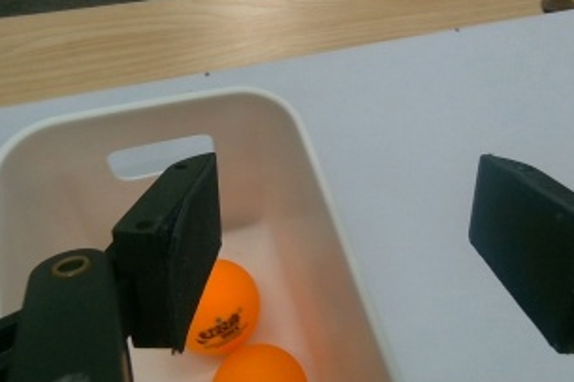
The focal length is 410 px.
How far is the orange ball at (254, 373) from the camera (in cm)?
17.2
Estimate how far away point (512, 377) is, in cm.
20.6
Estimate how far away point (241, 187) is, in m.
0.195
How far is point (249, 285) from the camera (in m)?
0.183
